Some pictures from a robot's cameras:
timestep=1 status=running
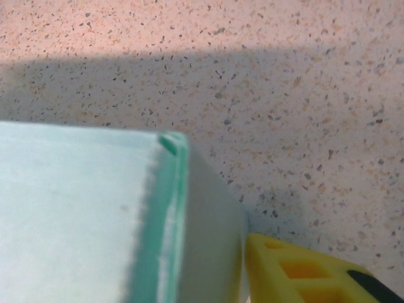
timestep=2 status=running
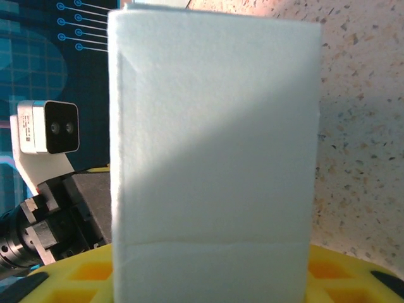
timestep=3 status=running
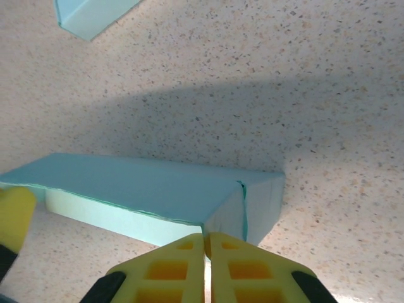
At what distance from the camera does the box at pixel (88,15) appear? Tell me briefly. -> I'd estimate 28.7 cm.
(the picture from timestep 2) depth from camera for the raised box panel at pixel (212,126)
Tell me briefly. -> Looks like 5.0 cm.
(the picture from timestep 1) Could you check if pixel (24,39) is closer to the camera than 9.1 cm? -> no
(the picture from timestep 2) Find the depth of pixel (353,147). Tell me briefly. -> 10.6 cm from the camera.
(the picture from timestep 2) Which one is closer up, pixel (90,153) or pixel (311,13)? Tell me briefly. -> Pixel (311,13) is nearer.
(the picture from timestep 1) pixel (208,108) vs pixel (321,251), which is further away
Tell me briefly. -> Pixel (208,108) is further away.
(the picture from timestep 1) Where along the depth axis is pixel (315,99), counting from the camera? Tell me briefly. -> Roughly 12.9 cm.
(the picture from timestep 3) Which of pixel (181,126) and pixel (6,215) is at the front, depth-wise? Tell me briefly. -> That would be pixel (6,215).
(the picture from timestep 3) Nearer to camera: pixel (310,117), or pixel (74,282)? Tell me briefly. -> I'd say pixel (310,117).
